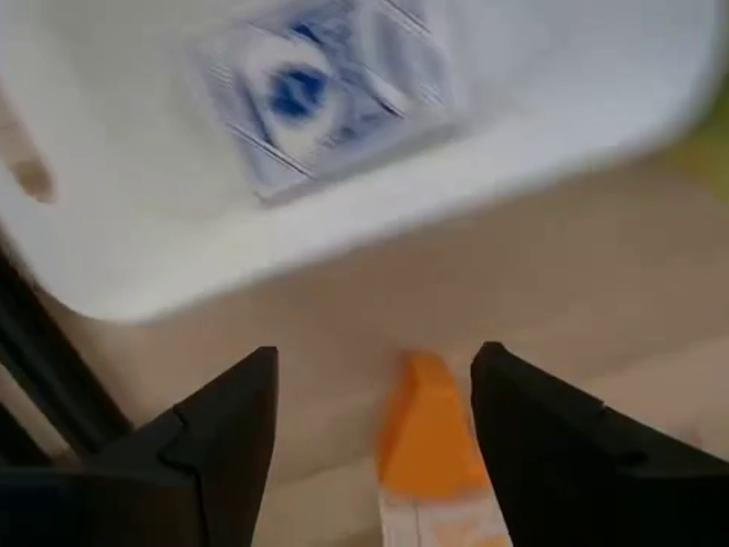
> What depth would a depth sensor at the camera report for the picture card at (333, 76)? Round it.
8 in
> Estimate how far from the lens the spot at (538, 216) is. Round it.
9 in
> The spot at (43, 160) or the orange wedge at (429, 447), farther from camera?
The orange wedge at (429, 447)
> Depth to the spot at (368, 363), please. Round it.
10 in
> When you look at this picture and think about how far things are from the camera, which would you say is nearer, the spot at (233, 461) or the spot at (72, 205)?
The spot at (233, 461)
> camera to the spot at (216, 66) distance pls
Round it.
8 in
